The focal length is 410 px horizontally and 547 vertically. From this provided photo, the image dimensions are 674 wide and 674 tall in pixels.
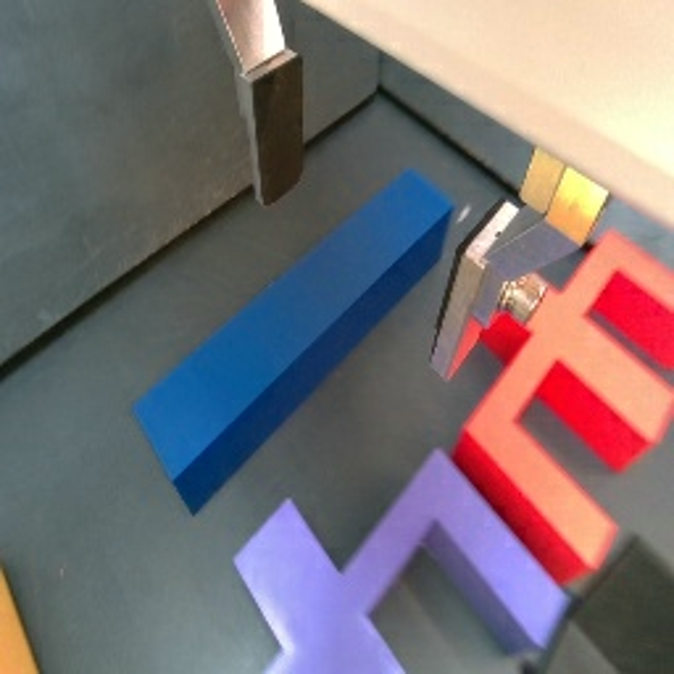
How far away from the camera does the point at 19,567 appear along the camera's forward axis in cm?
19.3

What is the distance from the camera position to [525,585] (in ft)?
0.544

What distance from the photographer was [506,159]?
1.034 ft

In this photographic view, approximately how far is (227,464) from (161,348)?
7.9 centimetres

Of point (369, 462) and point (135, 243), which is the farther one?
point (135, 243)

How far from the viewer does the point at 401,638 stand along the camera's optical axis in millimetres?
184

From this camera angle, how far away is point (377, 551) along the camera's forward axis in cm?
17.1

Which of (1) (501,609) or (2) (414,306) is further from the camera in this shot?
(2) (414,306)

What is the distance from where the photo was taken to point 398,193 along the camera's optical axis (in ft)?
0.852

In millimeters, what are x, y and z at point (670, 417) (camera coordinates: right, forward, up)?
(197, 236, -34)

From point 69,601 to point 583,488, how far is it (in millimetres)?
257

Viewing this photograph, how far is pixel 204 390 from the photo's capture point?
196 millimetres

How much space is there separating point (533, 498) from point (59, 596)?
21.8 cm

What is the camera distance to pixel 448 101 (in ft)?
1.107

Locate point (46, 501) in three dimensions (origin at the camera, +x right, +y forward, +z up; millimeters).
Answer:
(-143, 207, -62)

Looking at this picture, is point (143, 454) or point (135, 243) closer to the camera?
point (143, 454)

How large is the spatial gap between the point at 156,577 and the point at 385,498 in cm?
11.4

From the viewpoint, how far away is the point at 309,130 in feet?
1.077

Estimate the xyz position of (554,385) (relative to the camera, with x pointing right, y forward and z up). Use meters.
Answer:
(0.125, 0.227, -0.019)

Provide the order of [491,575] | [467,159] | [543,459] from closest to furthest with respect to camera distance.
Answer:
[491,575] < [543,459] < [467,159]

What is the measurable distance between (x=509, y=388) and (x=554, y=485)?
0.040 metres

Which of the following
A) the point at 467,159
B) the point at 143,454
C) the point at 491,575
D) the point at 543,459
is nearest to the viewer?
the point at 491,575

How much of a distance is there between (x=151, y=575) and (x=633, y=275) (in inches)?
11.50
